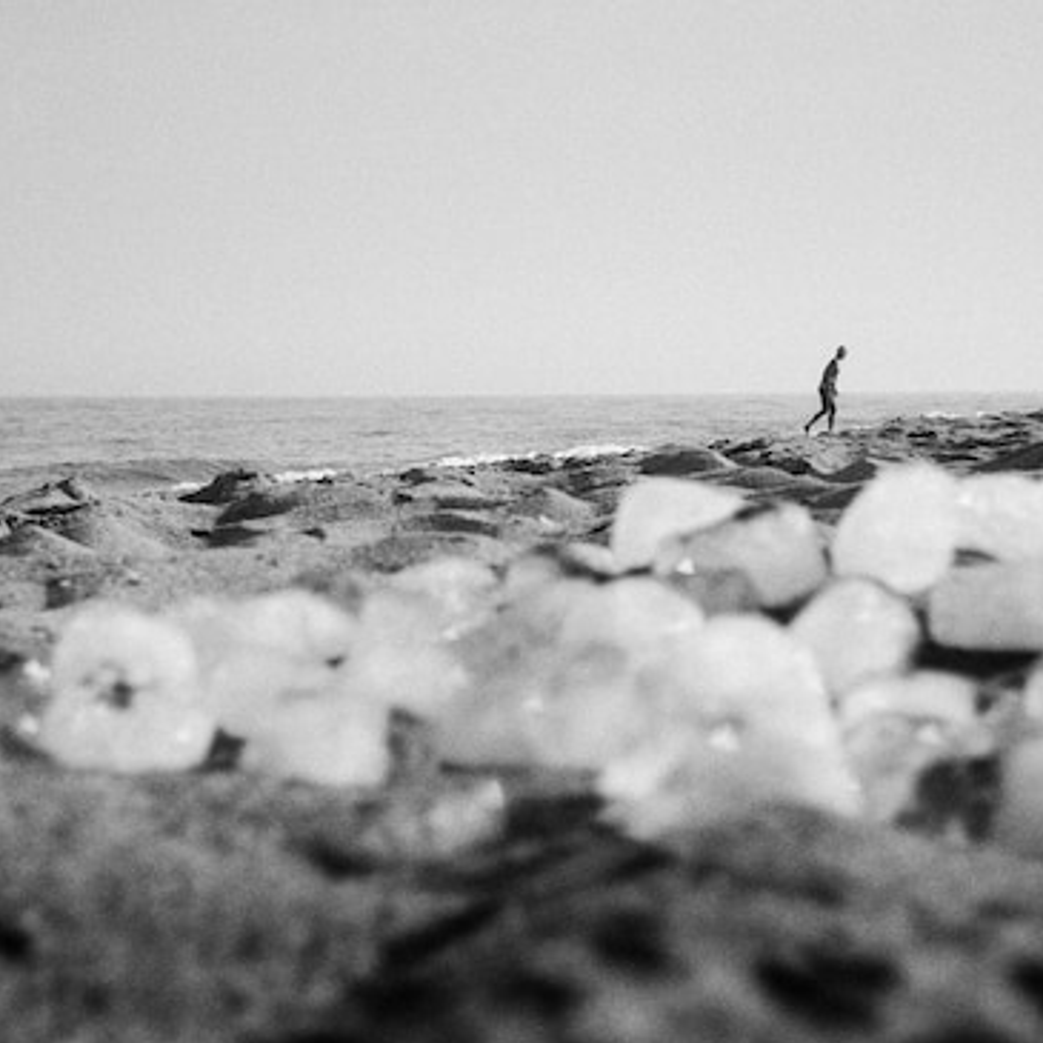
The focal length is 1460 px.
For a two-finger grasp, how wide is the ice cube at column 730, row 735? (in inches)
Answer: Something like 1.6 in.
